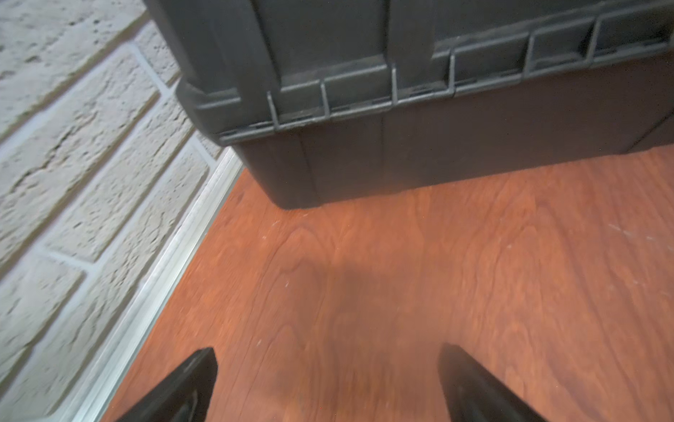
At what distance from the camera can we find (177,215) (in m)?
0.279

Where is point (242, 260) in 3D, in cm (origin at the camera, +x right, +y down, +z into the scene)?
(-8.2, 4.0, 20.6)

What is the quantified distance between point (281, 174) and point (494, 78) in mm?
131

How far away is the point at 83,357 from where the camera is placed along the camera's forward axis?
0.211 m

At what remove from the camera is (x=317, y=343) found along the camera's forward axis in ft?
0.535

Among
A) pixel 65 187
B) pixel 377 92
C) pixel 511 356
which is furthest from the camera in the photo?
pixel 65 187

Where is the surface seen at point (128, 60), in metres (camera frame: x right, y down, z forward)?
(-0.181, -0.122, 0.207)

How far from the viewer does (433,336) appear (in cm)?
15.6

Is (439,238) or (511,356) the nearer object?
(511,356)

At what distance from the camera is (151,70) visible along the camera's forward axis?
22.6cm

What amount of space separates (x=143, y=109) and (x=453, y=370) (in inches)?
11.83

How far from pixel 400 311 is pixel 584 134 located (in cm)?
16.8

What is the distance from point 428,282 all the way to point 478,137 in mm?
97

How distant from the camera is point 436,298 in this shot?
6.60 inches

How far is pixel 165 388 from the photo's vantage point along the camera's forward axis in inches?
2.58

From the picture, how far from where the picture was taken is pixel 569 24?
108 mm

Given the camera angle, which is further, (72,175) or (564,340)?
(72,175)

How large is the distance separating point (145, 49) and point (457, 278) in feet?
1.051

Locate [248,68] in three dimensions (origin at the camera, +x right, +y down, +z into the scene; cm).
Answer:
(-3.9, -5.9, 10.8)

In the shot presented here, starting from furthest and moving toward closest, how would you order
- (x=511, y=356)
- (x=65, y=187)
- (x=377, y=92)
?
(x=65, y=187) > (x=511, y=356) > (x=377, y=92)

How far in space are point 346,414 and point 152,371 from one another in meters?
0.145

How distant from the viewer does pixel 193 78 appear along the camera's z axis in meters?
0.118
